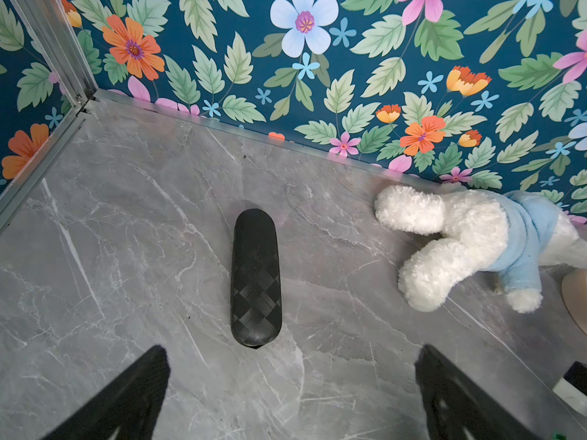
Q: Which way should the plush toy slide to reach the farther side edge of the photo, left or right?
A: left
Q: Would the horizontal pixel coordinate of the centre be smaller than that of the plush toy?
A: yes
